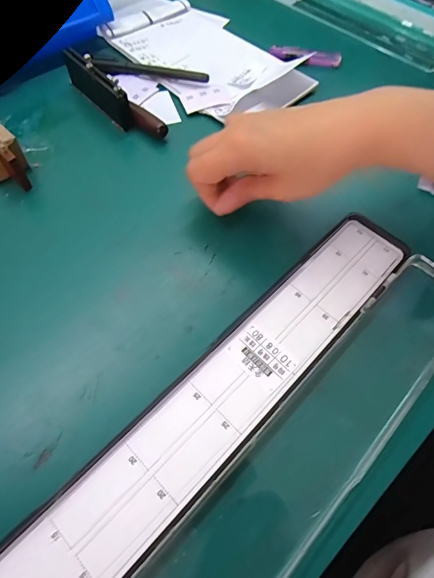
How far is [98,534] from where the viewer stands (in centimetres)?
19.1

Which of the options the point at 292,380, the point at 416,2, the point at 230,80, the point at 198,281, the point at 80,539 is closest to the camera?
the point at 80,539

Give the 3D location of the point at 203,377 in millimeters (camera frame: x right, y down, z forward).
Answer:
(-9, 54, 232)

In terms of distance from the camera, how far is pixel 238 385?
231 mm

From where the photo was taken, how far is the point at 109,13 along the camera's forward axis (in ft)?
1.296

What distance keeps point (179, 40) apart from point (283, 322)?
34.8 centimetres

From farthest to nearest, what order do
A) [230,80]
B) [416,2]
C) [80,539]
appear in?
[416,2], [230,80], [80,539]

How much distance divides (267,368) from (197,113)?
0.841ft

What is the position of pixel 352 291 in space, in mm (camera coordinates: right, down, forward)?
(96, 2, 268)

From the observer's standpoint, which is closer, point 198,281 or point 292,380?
point 292,380

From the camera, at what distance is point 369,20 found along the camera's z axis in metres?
0.448

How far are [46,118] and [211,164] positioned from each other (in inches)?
7.89

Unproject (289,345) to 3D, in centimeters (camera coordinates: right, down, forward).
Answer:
(4.7, 3.7, 24.6)

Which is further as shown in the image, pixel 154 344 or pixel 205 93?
pixel 205 93

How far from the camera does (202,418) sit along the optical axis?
0.221m

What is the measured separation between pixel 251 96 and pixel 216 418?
303 mm

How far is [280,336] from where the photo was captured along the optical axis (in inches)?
9.79

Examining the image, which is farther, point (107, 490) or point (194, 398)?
point (194, 398)

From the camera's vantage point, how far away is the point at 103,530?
19.2cm

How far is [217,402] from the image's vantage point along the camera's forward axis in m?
0.225

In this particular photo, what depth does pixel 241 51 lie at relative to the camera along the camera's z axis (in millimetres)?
410

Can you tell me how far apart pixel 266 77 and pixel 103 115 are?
0.553 feet

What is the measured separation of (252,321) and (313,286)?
53 mm
